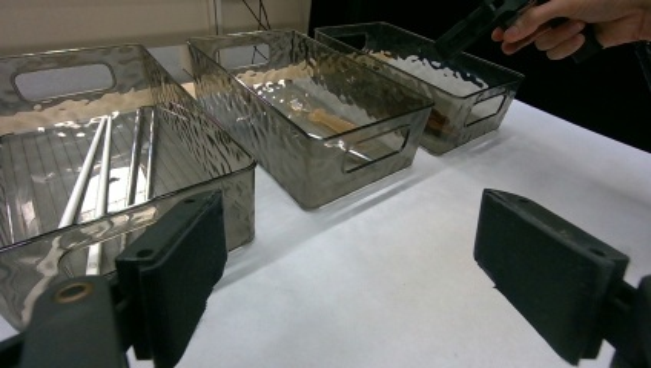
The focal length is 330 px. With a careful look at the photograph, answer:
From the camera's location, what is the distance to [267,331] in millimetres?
212

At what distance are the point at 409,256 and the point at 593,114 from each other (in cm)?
72.5

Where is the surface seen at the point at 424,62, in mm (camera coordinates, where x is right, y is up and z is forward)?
(159, 197, 533)

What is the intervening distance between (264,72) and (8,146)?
0.302m

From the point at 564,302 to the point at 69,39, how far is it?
1.238m

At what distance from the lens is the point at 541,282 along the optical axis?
0.250 ft

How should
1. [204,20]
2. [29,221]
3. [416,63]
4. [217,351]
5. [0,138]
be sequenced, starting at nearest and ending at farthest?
[217,351]
[29,221]
[0,138]
[416,63]
[204,20]

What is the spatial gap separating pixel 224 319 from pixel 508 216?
0.620 feet

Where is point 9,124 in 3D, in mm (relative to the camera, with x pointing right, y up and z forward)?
(-318, 60, 334)

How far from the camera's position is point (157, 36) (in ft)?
3.504

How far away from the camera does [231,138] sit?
24.1 cm

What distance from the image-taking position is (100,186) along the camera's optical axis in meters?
0.289

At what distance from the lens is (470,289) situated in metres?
0.254

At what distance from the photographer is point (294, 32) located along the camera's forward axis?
468 mm

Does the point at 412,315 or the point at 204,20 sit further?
the point at 204,20

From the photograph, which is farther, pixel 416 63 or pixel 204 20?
pixel 204 20

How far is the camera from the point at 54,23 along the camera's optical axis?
0.896 meters

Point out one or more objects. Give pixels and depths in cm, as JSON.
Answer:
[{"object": "white table", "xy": [369, 246], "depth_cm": 27.7}]
